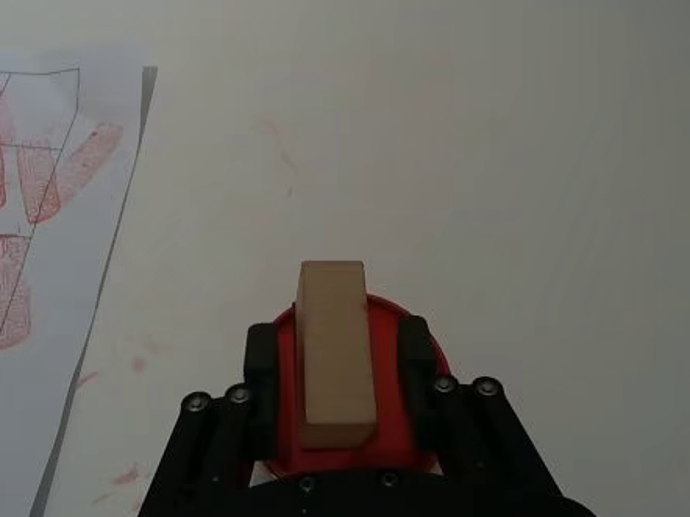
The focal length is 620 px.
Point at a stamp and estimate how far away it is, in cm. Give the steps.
Location: (8, 289)
Endpoints: (10, 236), (10, 345)
Size in the image = 345 - 236 = 109 px
True size ≈ 4.1 cm
Depth = focal length * true size / size in the image = 620 * 4.1 / 109 = 23.3 cm
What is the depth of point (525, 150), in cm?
26.7
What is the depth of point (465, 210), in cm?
25.2
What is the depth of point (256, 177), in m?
0.252
